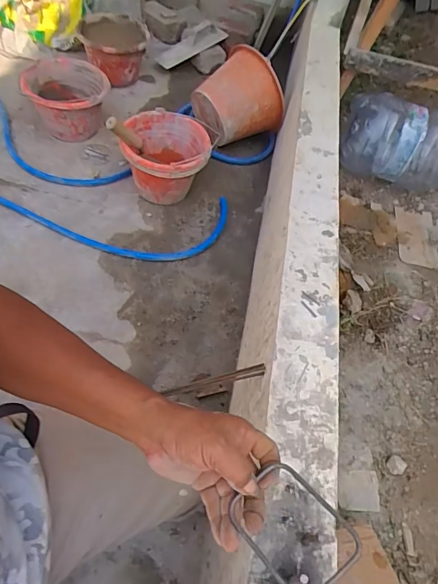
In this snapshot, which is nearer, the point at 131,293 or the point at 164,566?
the point at 164,566

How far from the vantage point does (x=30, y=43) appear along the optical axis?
1.516 metres

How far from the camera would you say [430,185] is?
4.488ft

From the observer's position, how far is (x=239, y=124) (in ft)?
4.228

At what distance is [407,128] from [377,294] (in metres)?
0.500

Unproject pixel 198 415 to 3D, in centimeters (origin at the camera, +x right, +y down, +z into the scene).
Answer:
(-2.0, 12.1, 40.4)

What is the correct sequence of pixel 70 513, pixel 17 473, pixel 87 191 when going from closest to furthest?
pixel 17 473 < pixel 70 513 < pixel 87 191

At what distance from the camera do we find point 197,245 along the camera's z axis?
1.139 metres

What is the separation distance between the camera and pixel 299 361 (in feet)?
1.945

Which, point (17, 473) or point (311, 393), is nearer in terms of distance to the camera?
point (17, 473)

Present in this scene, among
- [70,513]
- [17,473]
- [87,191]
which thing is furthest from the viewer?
[87,191]

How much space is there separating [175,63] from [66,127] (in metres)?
0.622

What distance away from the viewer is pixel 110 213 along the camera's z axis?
1.167 m

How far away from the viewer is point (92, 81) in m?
1.282

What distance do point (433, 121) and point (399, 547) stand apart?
1.089 meters

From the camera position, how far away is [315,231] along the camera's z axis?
74.4cm

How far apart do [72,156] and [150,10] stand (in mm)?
877

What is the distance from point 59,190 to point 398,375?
102.8cm

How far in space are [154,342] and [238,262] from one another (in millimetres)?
325

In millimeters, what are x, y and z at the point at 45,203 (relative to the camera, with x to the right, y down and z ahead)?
(-482, -247, 1152)

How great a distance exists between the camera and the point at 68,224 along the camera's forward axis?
44.40 inches

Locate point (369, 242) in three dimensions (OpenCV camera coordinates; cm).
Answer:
(43.8, -14.3, 120.4)

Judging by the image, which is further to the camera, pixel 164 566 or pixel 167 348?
pixel 167 348
